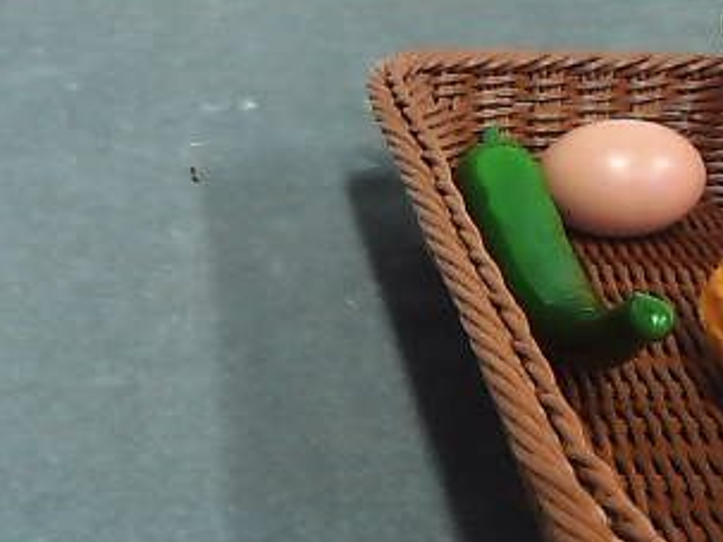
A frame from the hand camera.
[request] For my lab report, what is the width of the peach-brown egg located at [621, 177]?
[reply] 2.3 inches
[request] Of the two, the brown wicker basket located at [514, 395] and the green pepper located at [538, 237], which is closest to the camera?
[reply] the brown wicker basket
